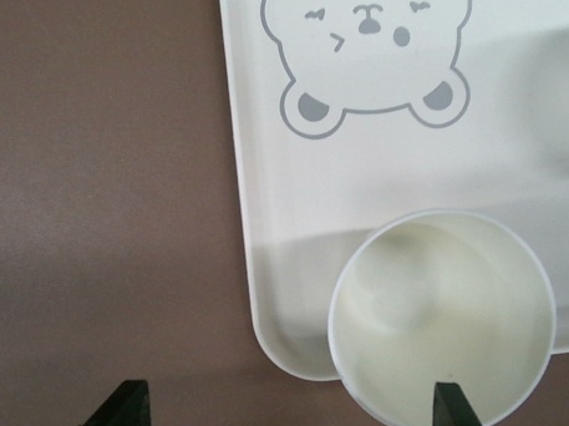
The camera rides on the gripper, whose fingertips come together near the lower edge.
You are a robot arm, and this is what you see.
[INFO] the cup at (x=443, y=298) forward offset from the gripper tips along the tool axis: 7.8 cm.
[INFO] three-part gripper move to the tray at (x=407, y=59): Right by 5.3 cm; up by 13.7 cm; forward by 8.5 cm.
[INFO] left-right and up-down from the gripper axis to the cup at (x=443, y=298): Right by 7.1 cm; up by 1.9 cm.
